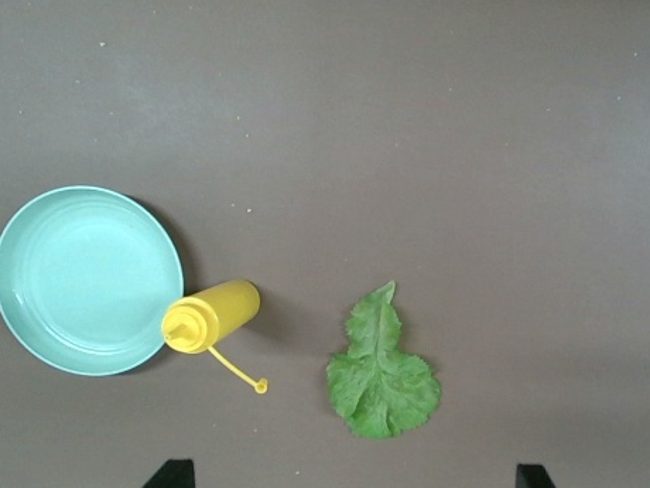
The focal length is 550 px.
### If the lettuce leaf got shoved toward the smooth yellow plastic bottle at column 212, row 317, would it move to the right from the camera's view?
no

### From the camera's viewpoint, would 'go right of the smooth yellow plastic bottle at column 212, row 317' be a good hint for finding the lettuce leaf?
yes

